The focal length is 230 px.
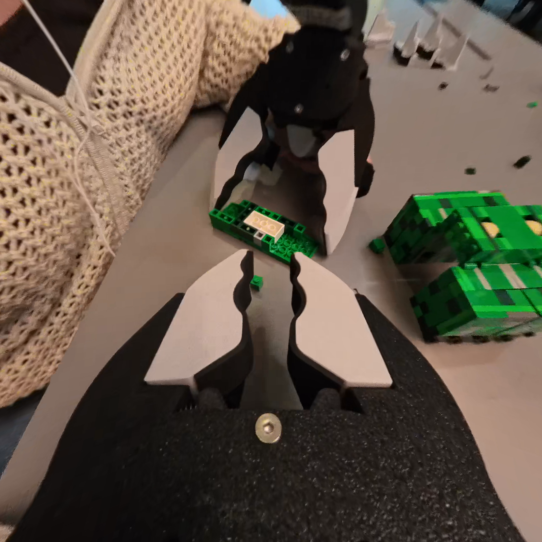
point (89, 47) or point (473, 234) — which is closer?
point (473, 234)

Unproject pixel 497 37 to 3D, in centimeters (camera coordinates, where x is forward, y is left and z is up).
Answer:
(59.0, -58.7, 60.7)

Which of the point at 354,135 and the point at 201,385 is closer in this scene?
the point at 201,385

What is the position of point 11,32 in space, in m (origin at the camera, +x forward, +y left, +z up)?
(0.143, 0.163, 0.149)

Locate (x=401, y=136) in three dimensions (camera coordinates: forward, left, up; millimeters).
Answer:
(295, -170, 175)

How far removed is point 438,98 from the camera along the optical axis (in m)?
0.349

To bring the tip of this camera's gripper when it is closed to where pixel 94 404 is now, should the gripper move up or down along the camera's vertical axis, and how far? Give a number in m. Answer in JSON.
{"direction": "down", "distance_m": 0.043}

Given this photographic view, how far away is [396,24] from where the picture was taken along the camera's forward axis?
25.56 inches

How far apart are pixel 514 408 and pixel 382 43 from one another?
0.768 metres

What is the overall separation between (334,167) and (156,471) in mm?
186

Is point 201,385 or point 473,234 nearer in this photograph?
point 201,385

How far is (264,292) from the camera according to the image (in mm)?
181

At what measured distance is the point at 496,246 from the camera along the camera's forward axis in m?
0.124

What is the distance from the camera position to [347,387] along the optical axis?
0.062m

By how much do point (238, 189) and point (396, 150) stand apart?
20.2 cm

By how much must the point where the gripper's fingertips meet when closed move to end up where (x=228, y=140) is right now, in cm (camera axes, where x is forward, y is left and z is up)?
(4.9, 3.6, 10.1)

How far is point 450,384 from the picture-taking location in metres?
0.146

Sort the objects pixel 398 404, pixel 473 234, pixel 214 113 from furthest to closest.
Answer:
pixel 214 113 → pixel 473 234 → pixel 398 404

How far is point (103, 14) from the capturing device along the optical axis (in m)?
0.167

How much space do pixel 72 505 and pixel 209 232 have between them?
0.626 feet

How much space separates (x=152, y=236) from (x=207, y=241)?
52 mm

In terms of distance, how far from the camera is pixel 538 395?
14.2cm

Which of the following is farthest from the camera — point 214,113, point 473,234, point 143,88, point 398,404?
point 214,113

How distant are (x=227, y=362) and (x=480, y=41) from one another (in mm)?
959

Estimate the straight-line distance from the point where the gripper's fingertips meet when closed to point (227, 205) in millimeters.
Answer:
112

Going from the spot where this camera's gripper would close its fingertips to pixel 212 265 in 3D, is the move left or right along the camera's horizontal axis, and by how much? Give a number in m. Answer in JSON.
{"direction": "left", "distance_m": 0.050}

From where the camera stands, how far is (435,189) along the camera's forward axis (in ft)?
0.794
